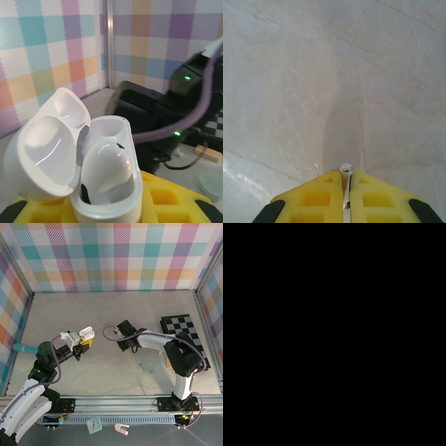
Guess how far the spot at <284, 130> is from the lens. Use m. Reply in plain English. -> In this image, the depth of the spot at <284, 130> is roughly 0.111 meters.
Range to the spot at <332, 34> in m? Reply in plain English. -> Measured from the camera, the spot at <332, 34> is 0.111 meters away.
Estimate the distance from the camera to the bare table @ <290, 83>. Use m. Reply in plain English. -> In this image, the depth of the bare table @ <290, 83> is roughly 0.111 meters.
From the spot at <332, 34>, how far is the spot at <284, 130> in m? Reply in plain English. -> The estimated distance from the spot at <284, 130> to the spot at <332, 34> is 0.065 meters.
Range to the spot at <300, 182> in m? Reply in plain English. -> Seen from the camera, the spot at <300, 182> lies at a depth of 0.110 meters.
